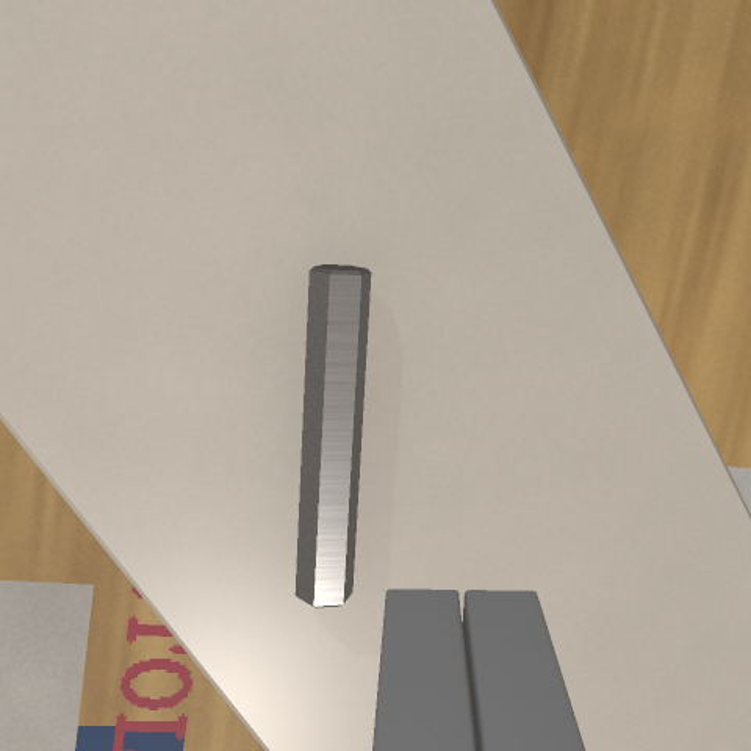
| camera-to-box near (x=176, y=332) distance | 0.130 metres |
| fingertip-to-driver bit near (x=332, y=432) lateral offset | Left 0.016 metres |
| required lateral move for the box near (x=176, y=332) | Left |
